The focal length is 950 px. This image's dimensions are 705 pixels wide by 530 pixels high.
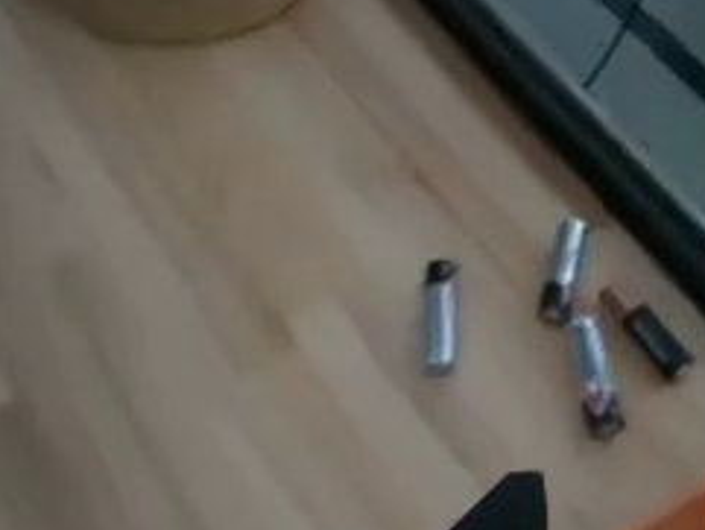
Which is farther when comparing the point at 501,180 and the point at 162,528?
the point at 501,180

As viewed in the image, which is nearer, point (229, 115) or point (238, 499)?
point (238, 499)

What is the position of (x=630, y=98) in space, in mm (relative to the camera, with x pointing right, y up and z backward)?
(510, 306, -1720)

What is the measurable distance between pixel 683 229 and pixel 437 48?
0.524ft

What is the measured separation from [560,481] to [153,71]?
0.858ft

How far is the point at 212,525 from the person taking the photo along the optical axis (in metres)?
0.332

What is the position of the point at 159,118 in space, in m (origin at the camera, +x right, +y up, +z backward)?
(-0.082, 0.063, -0.445)

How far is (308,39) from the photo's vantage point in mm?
483

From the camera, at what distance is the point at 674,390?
1.219 feet

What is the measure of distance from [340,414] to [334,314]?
45 millimetres

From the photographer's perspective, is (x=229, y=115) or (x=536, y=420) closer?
(x=536, y=420)

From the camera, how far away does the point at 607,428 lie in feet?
1.157

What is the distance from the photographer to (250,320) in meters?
0.383

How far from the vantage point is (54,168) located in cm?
42.4

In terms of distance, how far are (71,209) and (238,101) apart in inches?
3.60

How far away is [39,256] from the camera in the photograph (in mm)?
396

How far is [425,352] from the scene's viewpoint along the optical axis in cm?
37.7

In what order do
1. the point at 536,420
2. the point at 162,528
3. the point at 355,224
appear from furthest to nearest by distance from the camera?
the point at 355,224, the point at 536,420, the point at 162,528

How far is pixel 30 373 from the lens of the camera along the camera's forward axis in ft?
1.197

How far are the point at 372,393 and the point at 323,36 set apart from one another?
20.1 cm

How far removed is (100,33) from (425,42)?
0.151 meters

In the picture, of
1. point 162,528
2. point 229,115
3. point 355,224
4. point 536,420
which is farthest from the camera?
point 229,115

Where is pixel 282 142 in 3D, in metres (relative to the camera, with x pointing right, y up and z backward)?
(-0.029, 0.054, -0.440)
